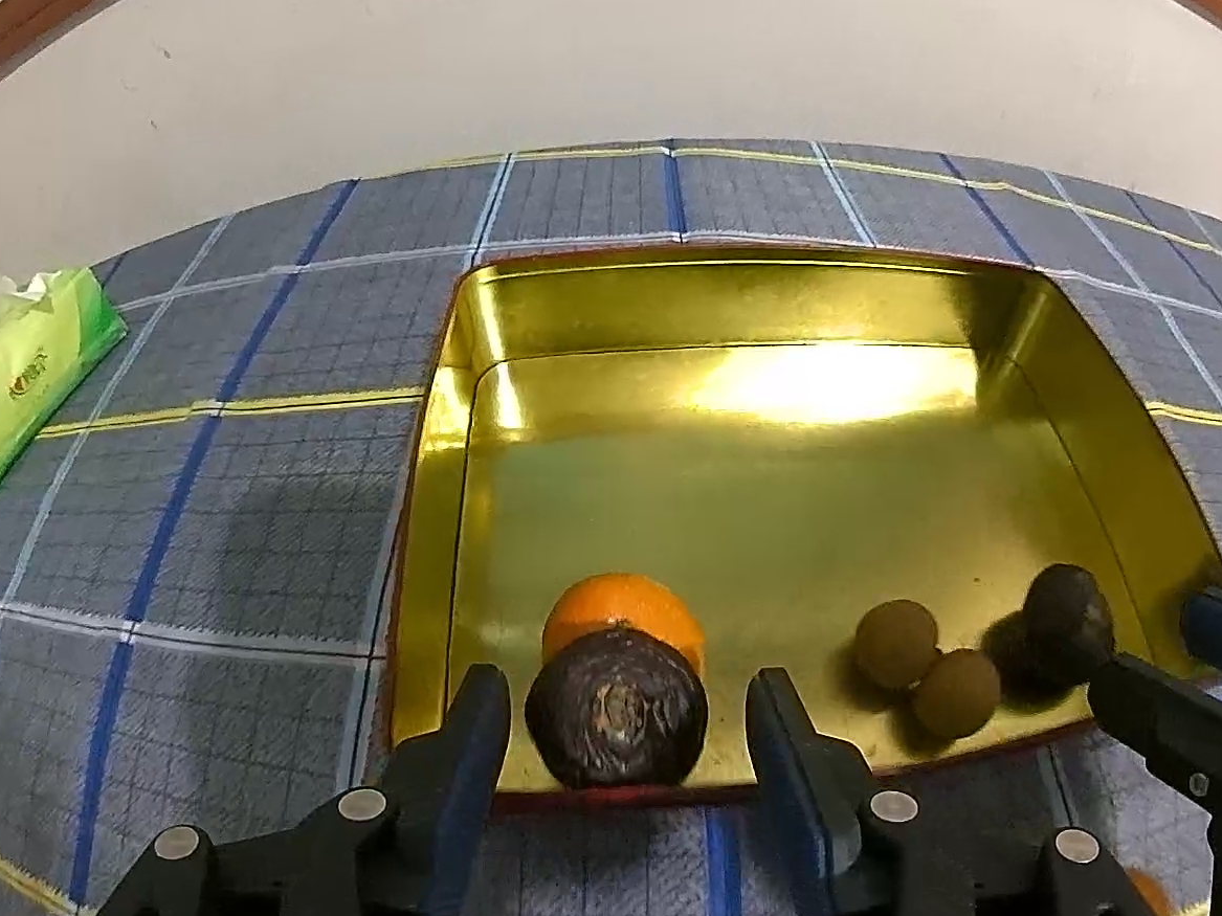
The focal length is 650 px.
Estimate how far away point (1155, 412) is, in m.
0.238
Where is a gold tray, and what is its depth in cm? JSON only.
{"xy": [792, 437], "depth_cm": 22.8}
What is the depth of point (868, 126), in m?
0.477
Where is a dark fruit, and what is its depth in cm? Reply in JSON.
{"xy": [618, 711], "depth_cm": 12.5}
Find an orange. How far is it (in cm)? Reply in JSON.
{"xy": [612, 598], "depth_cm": 15.6}
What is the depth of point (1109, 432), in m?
0.191
